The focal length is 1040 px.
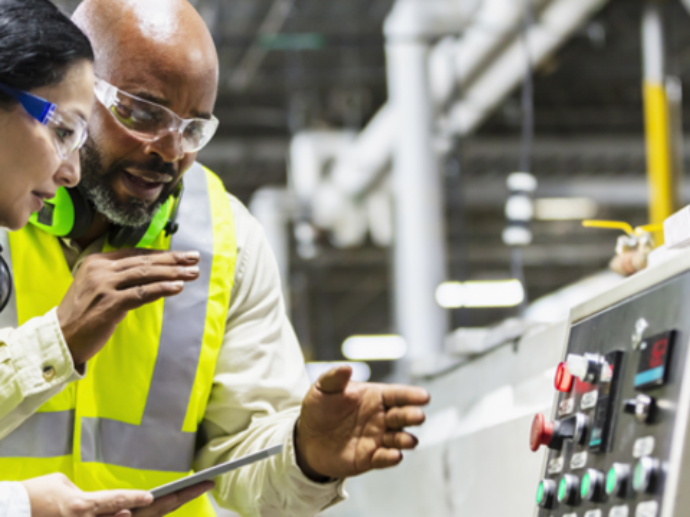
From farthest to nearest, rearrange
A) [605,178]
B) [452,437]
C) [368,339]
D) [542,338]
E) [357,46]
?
1. [368,339]
2. [605,178]
3. [357,46]
4. [452,437]
5. [542,338]

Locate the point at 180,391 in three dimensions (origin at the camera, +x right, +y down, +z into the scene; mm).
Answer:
(-314, 253, 1969)

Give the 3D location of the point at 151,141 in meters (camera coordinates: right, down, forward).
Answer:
(-0.37, -0.22, 1.95)

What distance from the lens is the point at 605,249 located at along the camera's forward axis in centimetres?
1517

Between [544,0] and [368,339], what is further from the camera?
[368,339]

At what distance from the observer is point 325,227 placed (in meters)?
9.53

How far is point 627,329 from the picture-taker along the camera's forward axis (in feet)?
3.87

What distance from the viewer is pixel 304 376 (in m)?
2.12

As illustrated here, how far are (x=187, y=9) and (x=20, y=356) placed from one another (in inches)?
32.7

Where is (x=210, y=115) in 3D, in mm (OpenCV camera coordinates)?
(-265, -282, 2042)

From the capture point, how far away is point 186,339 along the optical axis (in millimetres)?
1987

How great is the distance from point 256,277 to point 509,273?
14.7 meters

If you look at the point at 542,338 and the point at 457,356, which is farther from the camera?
the point at 457,356

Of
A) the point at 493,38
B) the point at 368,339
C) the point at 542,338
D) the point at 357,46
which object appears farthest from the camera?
the point at 368,339

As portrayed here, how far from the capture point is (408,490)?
9.83 feet

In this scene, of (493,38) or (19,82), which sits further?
(493,38)

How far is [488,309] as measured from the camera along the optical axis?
17799 millimetres

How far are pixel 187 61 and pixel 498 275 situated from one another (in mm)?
14795

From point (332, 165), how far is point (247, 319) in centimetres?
708

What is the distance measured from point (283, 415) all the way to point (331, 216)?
24.1ft

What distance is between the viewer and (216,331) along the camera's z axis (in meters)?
2.02

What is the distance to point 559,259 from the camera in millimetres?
15363

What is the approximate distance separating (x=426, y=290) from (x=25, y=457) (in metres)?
4.08
